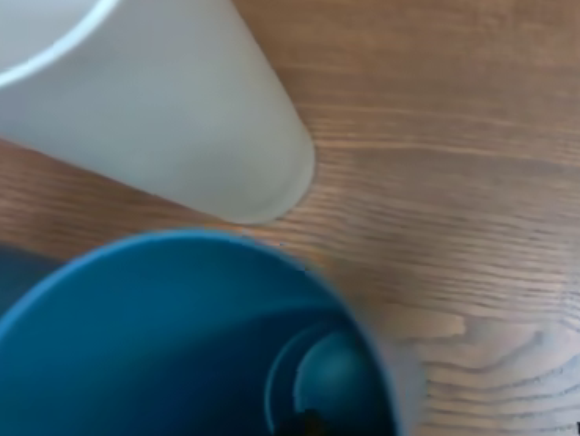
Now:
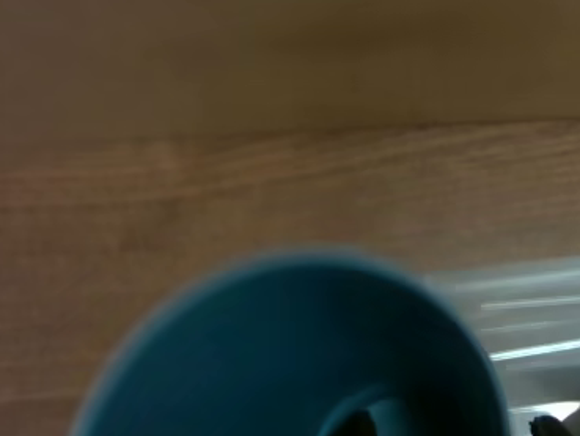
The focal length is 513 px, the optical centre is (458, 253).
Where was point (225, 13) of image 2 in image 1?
out of view
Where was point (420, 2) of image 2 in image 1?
out of view
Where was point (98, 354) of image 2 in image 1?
[497, 119]
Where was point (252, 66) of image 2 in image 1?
out of view
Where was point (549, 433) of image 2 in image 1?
on the gripper
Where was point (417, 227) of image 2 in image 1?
out of view
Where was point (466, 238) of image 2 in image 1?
out of view
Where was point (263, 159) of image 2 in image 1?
out of view
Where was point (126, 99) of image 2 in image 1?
out of view
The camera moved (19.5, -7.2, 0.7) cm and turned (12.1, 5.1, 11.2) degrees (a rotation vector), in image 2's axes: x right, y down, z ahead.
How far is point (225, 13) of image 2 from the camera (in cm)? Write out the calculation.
Match in image 1: out of view, so can't triangulate
Depth: about 24.9 cm
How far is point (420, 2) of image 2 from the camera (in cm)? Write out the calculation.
Match in image 1: out of view, so can't triangulate
Depth: about 24.7 cm
